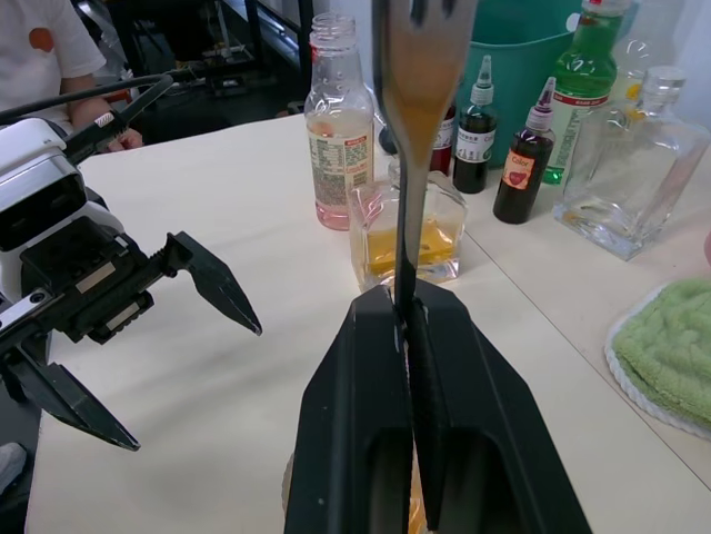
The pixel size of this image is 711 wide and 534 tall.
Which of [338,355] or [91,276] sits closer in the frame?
[338,355]

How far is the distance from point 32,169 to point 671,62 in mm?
578

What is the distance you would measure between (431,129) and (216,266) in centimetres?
18.1

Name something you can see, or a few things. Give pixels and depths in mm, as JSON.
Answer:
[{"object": "juice bottle", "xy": [339, 138], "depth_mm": 393}]

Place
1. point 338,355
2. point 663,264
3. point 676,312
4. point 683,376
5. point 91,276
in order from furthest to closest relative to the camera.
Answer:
1. point 663,264
2. point 676,312
3. point 683,376
4. point 91,276
5. point 338,355

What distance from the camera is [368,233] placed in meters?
0.365

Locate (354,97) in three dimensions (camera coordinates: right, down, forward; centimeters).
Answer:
(0.0, -14.3, 38.1)

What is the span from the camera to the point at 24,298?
19.1 centimetres

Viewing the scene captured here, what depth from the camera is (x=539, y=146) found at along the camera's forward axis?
1.334 feet

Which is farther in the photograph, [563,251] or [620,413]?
[563,251]

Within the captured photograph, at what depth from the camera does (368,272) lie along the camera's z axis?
380mm

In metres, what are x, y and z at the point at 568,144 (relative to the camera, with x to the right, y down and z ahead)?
(0.233, -0.128, 0.474)

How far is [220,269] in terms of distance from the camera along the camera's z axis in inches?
8.99

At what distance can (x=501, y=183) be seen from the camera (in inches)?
17.63

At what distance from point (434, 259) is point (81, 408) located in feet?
0.932

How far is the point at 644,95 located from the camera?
14.21 inches

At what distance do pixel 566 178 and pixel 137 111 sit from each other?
398 mm

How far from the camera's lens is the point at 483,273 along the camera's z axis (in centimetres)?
41.1
